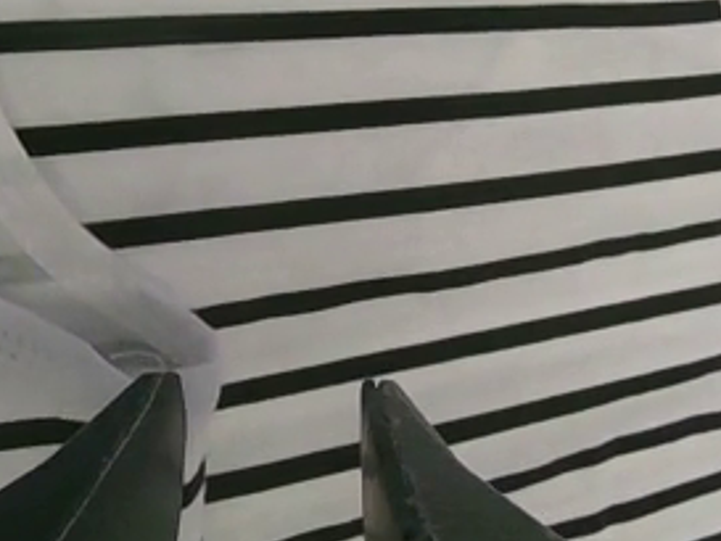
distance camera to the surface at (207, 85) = 0.19 m
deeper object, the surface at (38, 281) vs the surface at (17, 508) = the surface at (38, 281)
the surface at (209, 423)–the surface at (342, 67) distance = 0.08 m
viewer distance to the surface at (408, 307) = 0.23 m
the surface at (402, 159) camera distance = 0.22 m
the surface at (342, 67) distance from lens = 0.21 m
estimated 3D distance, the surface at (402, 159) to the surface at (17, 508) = 0.14 m
